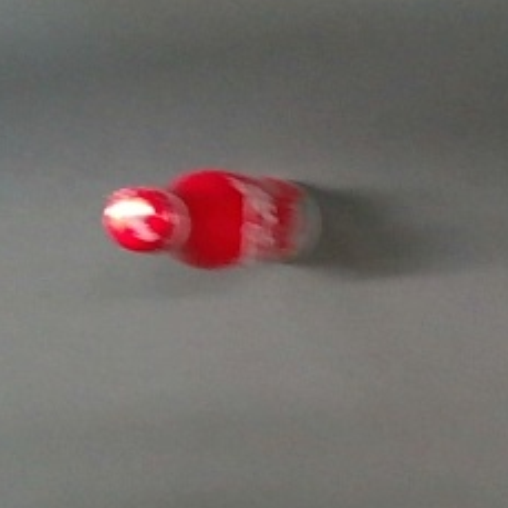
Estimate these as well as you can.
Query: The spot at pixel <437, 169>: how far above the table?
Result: Around 0.000 m
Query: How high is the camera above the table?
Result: Around 0.515 m
